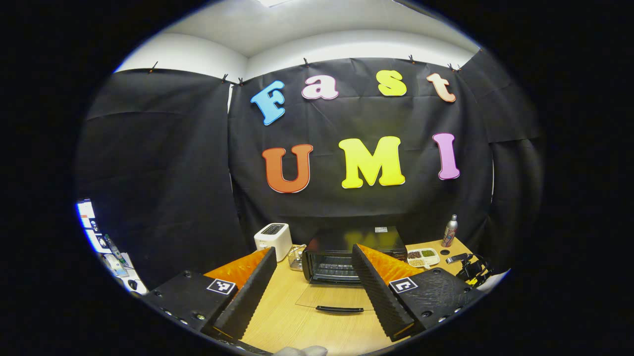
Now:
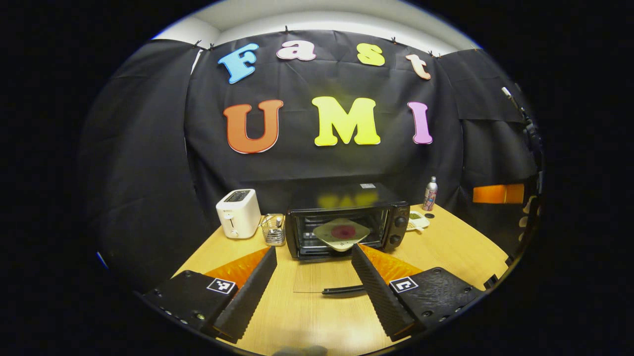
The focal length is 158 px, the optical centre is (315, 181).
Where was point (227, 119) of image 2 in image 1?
[265, 161]
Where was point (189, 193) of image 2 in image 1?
[232, 220]
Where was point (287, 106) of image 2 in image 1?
[316, 150]
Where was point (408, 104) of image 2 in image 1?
[433, 136]
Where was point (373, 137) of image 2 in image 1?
[397, 177]
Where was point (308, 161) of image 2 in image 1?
[336, 202]
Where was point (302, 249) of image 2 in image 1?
[315, 275]
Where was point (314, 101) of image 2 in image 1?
[340, 144]
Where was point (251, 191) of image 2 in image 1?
[285, 225]
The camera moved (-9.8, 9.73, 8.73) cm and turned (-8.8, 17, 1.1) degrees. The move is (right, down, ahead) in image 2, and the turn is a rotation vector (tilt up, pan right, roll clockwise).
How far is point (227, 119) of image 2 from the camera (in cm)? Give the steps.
Match in image 1: (265, 161)
Lens distortion: too large to triangulate
Depth ≈ 63.3 cm
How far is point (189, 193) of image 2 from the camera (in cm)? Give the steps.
Match in image 1: (232, 220)
Lens distortion: too large to triangulate
Depth ≈ 60.5 cm
